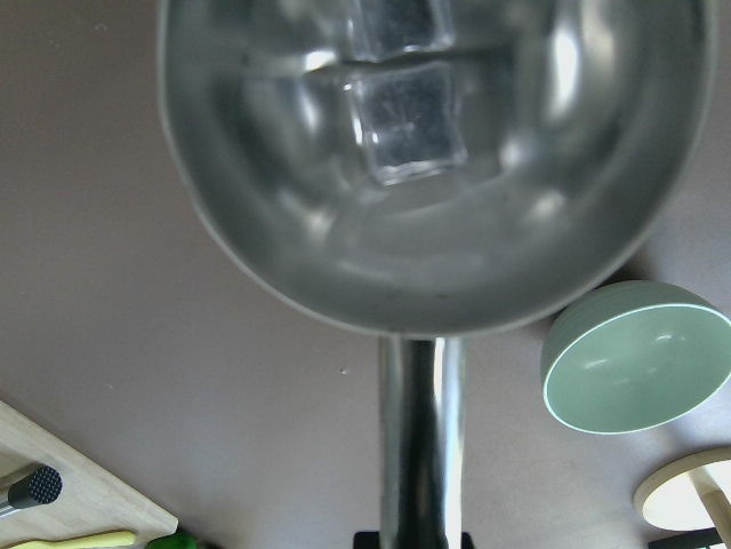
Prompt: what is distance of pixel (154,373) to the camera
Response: Roughly 17.0 inches.

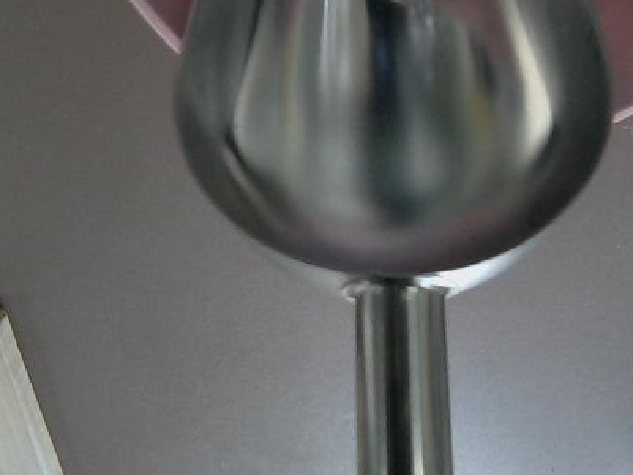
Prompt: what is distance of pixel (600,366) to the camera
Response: Roughly 15.8 inches.

